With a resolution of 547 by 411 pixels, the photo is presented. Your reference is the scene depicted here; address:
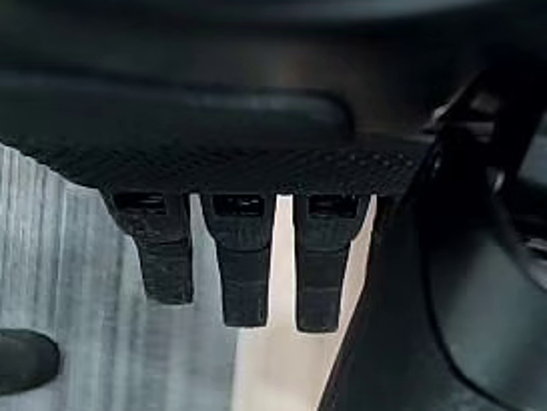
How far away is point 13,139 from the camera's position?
7.1cm

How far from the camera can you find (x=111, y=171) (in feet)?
0.327

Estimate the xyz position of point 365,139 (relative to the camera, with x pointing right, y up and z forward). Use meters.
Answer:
(0.010, 0.007, 0.066)

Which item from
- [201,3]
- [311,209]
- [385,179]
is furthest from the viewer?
[311,209]

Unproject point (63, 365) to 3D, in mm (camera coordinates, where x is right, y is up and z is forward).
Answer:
(-213, -163, 610)

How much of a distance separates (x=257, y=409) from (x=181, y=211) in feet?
1.786

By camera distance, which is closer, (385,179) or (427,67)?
(427,67)

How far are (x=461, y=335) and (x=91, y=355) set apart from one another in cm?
62.7

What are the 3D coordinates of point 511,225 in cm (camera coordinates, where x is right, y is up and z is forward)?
(1.9, -0.2, 4.8)

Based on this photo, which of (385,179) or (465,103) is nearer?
(465,103)

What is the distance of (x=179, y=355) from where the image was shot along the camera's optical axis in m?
0.663

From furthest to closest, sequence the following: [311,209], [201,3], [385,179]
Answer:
[311,209], [385,179], [201,3]

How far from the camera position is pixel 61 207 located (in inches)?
24.66

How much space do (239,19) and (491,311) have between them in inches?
1.17

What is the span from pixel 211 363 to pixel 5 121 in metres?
0.647

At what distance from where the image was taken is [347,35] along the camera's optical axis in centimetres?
5.0

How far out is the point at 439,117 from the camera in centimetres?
5.9

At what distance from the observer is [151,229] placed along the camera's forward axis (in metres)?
0.144

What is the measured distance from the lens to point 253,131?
0.207ft

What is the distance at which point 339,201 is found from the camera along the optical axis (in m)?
0.127

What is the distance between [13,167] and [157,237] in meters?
0.515

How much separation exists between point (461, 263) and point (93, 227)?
622mm

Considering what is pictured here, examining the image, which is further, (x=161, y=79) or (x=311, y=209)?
(x=311, y=209)
